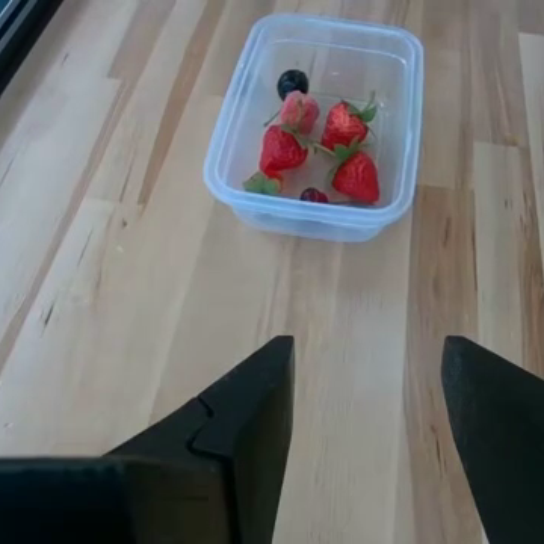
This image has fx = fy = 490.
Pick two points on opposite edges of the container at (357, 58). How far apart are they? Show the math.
Real span ≈ 12.9 cm
Edges: (220, 114), (419, 141)
Span in the image = √((419 - 220)² + (141 - 114)²) = 201 px
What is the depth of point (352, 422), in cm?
26.4
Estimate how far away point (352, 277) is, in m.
0.304
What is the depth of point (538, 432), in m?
0.067
